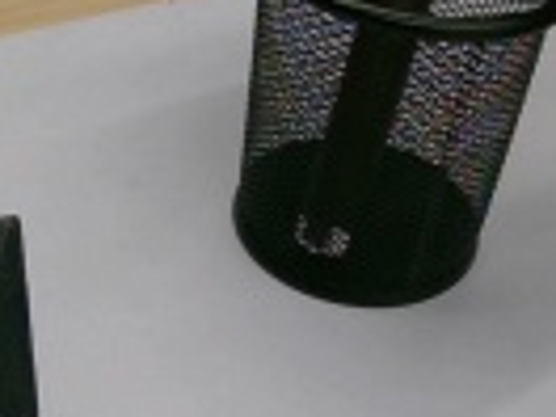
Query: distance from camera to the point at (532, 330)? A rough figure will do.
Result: 11 inches
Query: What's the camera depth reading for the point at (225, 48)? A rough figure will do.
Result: 16 inches
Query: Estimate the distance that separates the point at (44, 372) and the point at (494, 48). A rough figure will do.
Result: 6 inches
